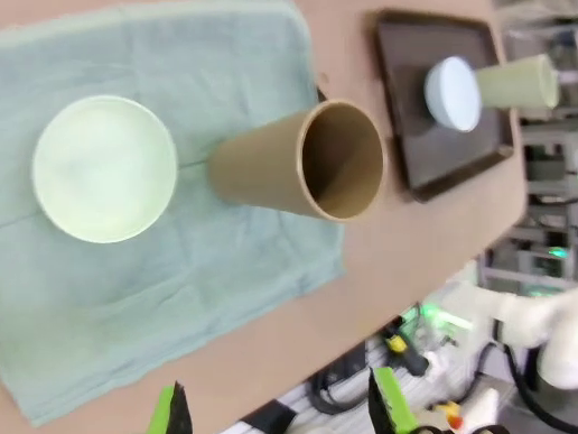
Query: From the camera, how far is pixel <353, 55>? Roughly is fine.
Result: about 559 mm
Query: distance camera pixel <272, 233>
Roughly is fine.
Result: about 468 mm
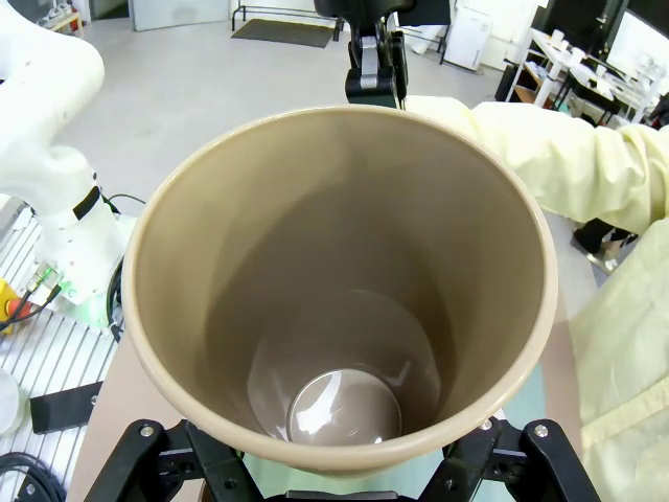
Query: From the camera, how far is pixel <172, 114>? Roughly is fine.
Result: about 2076 mm
Query: distance camera pixel <241, 144>
Roughly is fine.
Result: about 116 mm
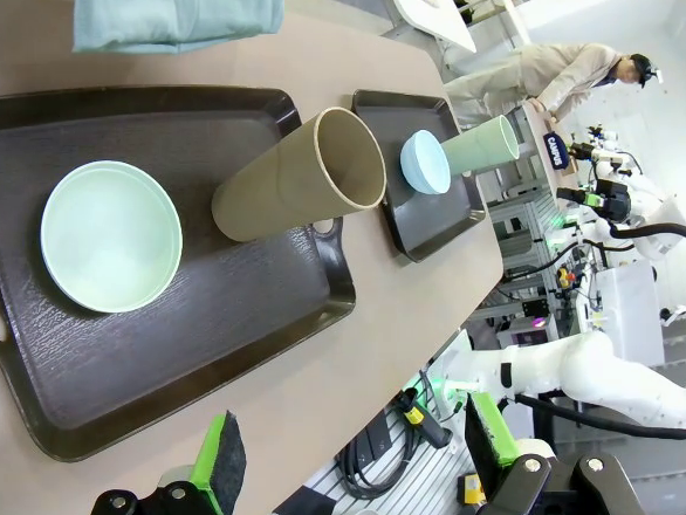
Query: From the camera, how far is pixel <79, 396>? Roughly is fine.
Result: about 278 mm
Query: distance camera pixel <532, 461>
Roughly is fine.
Result: about 105 mm
